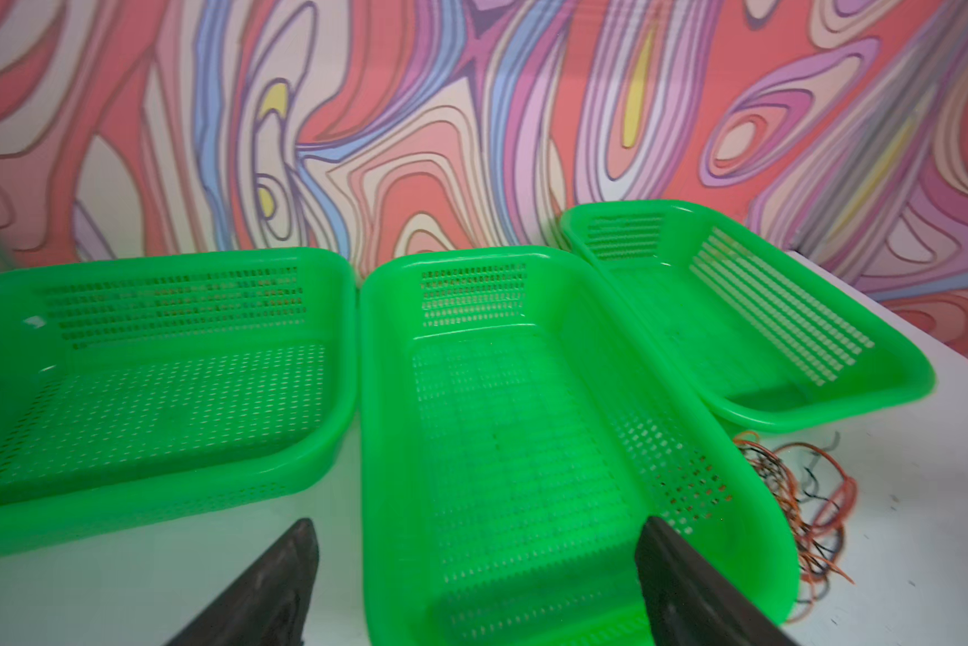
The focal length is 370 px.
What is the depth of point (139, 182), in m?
0.399
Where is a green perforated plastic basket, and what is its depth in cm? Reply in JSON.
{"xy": [539, 435], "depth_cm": 38.2}
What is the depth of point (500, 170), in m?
0.502
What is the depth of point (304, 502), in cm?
32.1
